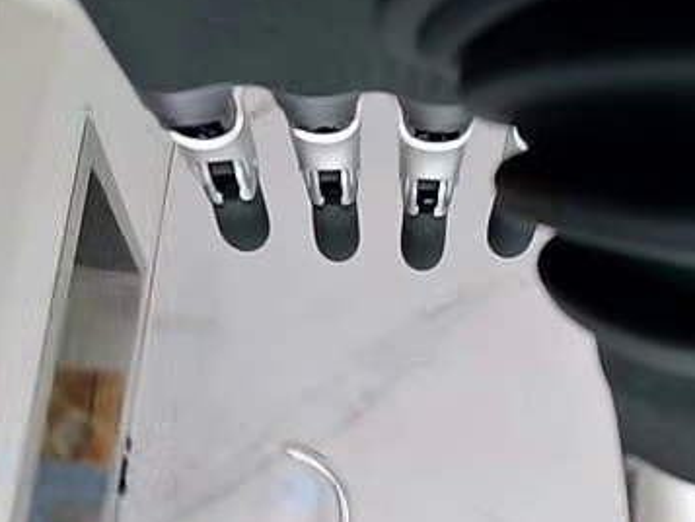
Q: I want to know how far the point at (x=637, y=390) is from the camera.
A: about 68 mm
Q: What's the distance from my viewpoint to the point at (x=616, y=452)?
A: about 947 mm
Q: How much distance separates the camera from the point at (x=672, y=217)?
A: about 53 mm
